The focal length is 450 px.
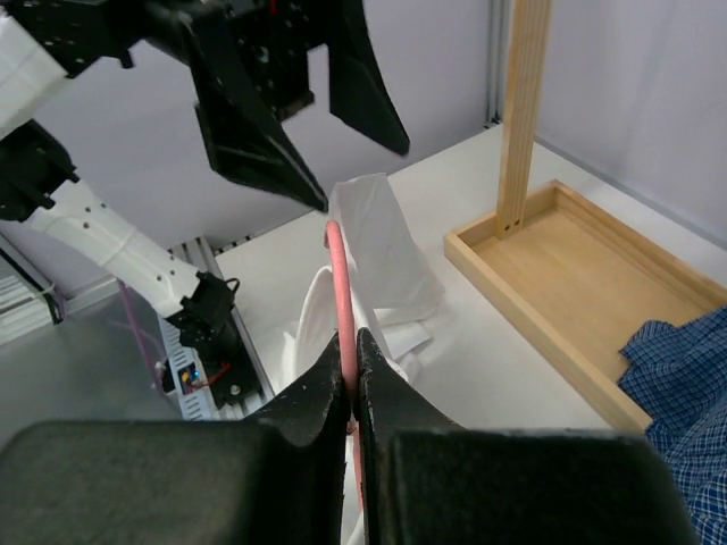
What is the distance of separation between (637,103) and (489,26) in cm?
35.6

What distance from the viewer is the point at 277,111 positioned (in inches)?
12.20

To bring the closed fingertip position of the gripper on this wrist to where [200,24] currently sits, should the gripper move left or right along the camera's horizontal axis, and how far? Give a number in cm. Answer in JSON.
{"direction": "left", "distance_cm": 7.9}

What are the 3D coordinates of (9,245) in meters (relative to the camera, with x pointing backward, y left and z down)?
(-0.738, 0.594, -0.051)

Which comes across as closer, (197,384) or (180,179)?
(197,384)

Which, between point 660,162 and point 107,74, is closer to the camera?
point 107,74

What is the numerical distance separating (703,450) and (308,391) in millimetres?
349

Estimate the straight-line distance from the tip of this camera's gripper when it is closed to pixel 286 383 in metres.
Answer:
0.532

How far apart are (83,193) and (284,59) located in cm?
35.0

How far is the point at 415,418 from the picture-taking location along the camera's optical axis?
0.081 meters

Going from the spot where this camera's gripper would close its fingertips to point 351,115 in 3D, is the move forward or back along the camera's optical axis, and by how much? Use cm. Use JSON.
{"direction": "forward", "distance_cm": 16.9}

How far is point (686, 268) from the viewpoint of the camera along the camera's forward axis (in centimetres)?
61.5

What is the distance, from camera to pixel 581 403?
0.564m

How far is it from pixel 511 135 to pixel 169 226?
0.647m

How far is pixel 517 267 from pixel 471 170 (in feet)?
0.931

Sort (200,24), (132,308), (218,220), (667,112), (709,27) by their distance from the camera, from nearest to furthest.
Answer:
1. (200,24)
2. (709,27)
3. (667,112)
4. (132,308)
5. (218,220)

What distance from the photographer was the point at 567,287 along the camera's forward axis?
0.682m

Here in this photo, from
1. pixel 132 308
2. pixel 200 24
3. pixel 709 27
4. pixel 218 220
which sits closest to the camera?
pixel 200 24

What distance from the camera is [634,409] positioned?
498 mm

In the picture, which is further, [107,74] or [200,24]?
[107,74]

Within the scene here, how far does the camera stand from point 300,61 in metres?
0.298

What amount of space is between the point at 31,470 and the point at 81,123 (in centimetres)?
82.2

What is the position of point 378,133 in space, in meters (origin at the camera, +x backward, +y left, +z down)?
(-0.312, -0.011, -0.100)

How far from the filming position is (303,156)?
91.4cm

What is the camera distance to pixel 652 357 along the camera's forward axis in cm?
53.8

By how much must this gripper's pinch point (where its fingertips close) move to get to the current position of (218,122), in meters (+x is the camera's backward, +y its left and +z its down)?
(-0.114, 0.082, -0.112)

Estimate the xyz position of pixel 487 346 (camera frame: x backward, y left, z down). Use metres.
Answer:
(-0.641, -0.179, 0.102)
